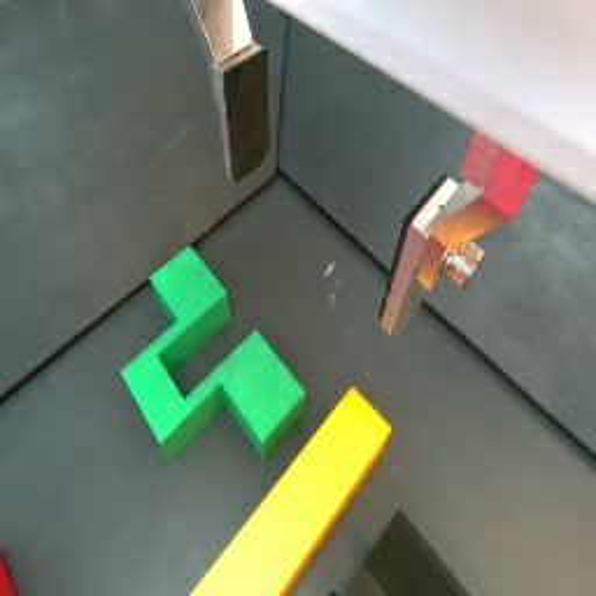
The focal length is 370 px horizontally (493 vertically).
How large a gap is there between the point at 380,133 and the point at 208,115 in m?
0.181

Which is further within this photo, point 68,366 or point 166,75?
point 166,75

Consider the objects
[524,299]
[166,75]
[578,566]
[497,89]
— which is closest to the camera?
[497,89]

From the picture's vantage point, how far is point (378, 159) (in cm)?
34.5

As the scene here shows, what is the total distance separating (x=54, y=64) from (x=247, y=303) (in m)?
0.227

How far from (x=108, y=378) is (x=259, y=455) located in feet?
0.478

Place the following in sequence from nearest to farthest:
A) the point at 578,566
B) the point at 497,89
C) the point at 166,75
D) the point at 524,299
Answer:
the point at 497,89
the point at 578,566
the point at 524,299
the point at 166,75

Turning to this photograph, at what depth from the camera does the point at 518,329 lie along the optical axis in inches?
12.21

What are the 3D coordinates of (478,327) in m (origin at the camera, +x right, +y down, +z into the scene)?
(0.169, 0.018, 0.327)

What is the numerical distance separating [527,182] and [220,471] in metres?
0.257

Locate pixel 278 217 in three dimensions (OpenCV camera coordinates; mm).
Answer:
(-14, -70, 412)

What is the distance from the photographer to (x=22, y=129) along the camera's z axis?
29.9 cm

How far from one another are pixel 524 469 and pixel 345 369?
0.152 m

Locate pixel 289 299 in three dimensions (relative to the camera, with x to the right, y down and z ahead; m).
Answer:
(-0.001, -0.001, 0.360)

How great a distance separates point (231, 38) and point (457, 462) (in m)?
0.275

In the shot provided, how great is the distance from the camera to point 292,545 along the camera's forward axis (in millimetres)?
227

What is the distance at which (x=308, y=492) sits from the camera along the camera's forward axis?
9.51 inches

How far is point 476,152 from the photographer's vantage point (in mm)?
97

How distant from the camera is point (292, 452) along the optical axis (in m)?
0.291

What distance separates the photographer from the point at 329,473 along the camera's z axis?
0.247 m

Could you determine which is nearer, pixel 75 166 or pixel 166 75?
pixel 75 166

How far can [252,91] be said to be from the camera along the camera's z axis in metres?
0.153

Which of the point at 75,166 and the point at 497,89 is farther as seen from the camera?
the point at 75,166
